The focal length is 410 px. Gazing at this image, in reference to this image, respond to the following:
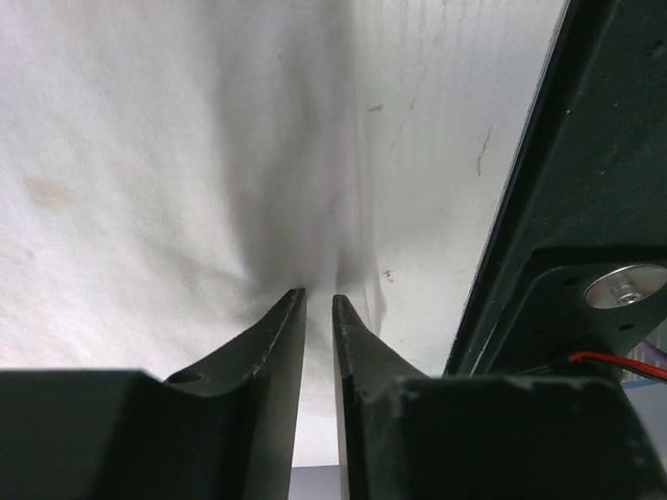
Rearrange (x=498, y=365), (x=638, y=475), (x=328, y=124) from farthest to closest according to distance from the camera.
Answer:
(x=498, y=365) → (x=328, y=124) → (x=638, y=475)

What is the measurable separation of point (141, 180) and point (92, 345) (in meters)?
0.121

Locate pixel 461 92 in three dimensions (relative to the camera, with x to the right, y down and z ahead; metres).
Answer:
(0.033, -0.042, 0.104)

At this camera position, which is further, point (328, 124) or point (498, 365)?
point (498, 365)

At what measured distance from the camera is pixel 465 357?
8.89 inches

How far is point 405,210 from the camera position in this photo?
13.6cm

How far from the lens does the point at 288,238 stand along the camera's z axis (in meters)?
0.145

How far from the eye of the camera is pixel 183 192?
12.7cm

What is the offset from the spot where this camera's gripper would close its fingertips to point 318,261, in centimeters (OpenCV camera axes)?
(0.0, -1.4, 0.6)

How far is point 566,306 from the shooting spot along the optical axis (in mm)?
176

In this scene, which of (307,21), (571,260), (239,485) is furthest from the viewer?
(571,260)

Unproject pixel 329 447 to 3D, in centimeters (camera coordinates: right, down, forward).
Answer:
(-0.1, 17.0, 35.9)

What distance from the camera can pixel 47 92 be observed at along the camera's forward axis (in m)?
0.100

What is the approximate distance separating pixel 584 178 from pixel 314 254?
9.2 cm

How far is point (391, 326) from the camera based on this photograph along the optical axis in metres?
0.196

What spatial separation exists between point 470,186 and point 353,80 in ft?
0.171

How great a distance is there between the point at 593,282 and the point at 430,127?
104 mm

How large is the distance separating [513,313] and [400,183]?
0.311ft

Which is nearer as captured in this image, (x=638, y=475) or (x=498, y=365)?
(x=638, y=475)

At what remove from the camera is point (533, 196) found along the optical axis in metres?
0.133

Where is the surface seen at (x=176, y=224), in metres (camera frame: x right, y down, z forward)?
(-0.052, -0.010, 0.138)

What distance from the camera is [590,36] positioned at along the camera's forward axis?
0.094m

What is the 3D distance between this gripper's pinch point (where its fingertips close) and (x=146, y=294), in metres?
0.074

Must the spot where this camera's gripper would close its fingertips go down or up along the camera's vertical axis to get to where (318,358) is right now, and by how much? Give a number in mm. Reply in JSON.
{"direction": "down", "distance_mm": 39}

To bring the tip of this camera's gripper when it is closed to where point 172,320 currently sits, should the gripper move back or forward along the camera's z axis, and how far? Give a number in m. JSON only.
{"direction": "forward", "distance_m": 0.037}

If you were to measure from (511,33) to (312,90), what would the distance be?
0.048 metres

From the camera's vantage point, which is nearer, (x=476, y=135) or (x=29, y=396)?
(x=29, y=396)
